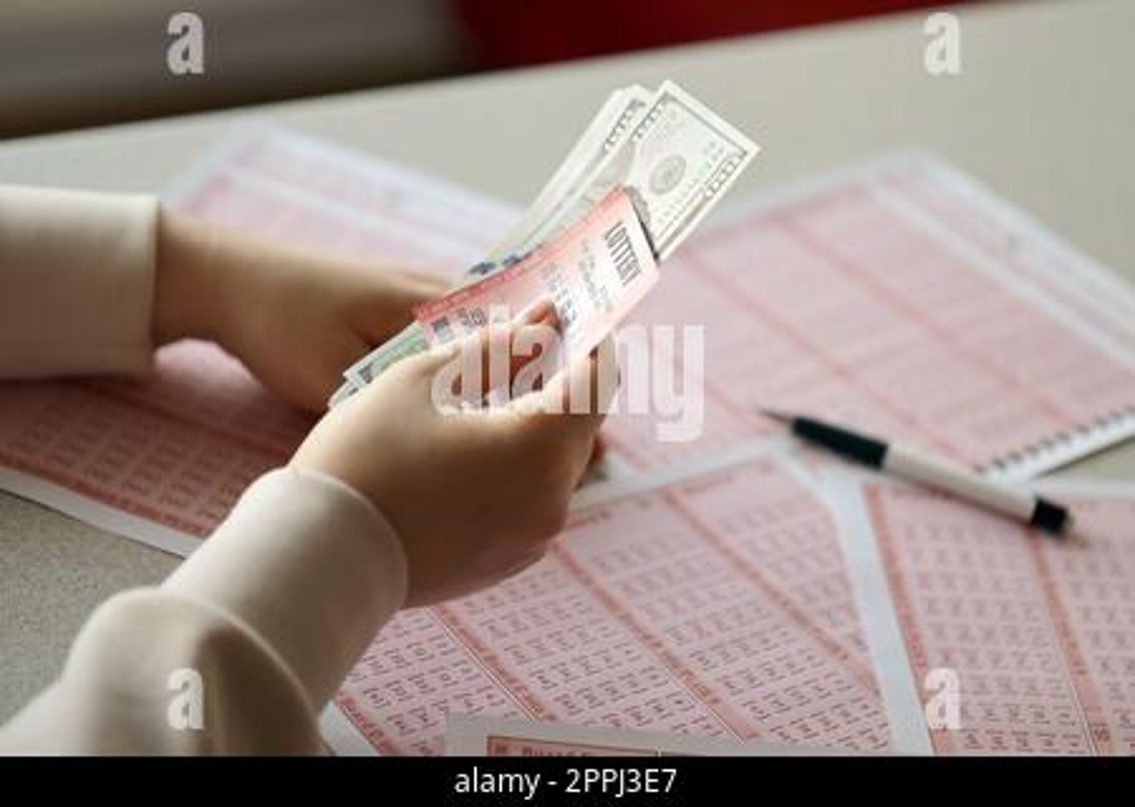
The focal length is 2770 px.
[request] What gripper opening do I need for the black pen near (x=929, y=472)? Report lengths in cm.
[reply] 1.0 cm
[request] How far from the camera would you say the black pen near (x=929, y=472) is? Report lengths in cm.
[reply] 97.3 cm
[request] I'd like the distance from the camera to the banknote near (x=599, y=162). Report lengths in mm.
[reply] 904 mm
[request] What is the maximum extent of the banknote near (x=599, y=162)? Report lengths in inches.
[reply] 6.1 in
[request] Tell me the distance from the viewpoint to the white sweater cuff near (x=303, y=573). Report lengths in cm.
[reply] 80.0 cm
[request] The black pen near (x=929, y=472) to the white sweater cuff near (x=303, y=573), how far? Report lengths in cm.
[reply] 26.8 cm
